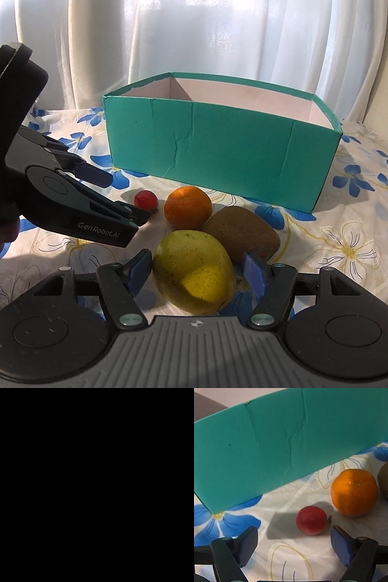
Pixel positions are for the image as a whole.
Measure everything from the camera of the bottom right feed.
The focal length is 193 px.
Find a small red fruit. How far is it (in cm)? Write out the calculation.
Location: (311, 520)
Endpoints: (300, 509), (322, 531)
Size in the image = √((322 - 300)² + (531 - 509)²) = 31 px
Real size ≈ 2.7 cm
Depth = focal length × real size / size in the image = 193 × 2.7 / 31 = 16.8 cm
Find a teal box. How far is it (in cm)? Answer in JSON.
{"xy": [292, 441], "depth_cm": 18.0}
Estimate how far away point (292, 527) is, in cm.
18.1
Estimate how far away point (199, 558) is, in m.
0.084
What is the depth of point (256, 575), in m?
0.152
